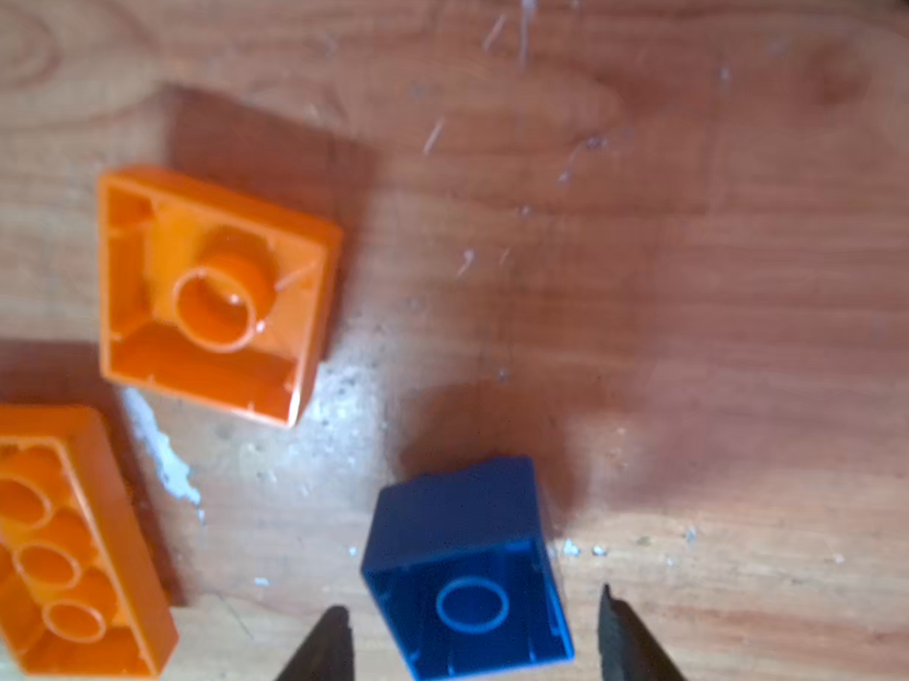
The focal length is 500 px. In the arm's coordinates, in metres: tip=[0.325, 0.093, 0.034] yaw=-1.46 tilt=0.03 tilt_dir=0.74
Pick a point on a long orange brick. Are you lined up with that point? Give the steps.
Long orange brick: at (35, 545)
Going straight down, the gripper lands at: (480, 630)
Error right in the image ≈ -0.093 m
Error up in the image ≈ 0.007 m
Image right, in the arm's axes = (cos(yaw), sin(yaw)) = (cos(-1.46), sin(-1.46)) = (0.111, -0.994)
Image up, in the arm's axes = (-sin(yaw), cos(yaw)) = (0.994, 0.111)
Move = error right × image right + error up × image up = -0.093 × (0.111, -0.994) + 0.007 × (0.994, 0.111) = (-0.003, 0.093) m
Goal = tip + move = (0.325, 0.093) + (-0.003, 0.093) = (0.322, 0.186) m
Length of the move = √((-0.003)² + 0.093²) = 0.093 m
Lined up (within 0.02 m)? 0.093 ≥ 0.02, so no
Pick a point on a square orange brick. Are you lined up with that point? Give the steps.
Square orange brick: at (220, 290)
Going straight down, the gripper lands at: (480, 630)
Error right in the image ≈ -0.043 m
Error up in the image ≈ 0.060 m
Image right, in the arm's axes = (cos(yaw), sin(yaw)) = (cos(-1.46), sin(-1.46)) = (0.111, -0.994)
Image up, in the arm's axes = (-sin(yaw), cos(yaw)) = (0.994, 0.111)
Move = error right × image right + error up × image up = -0.043 × (0.111, -0.994) + 0.060 × (0.994, 0.111) = (0.055, 0.049) m
Goal = tip + move = (0.325, 0.093) + (0.055, 0.049) = (0.380, 0.142) m
Length of the move = √(0.055² + 0.049²) = 0.074 m
Lined up (within 0.02 m)? 0.074 ≥ 0.02, so no
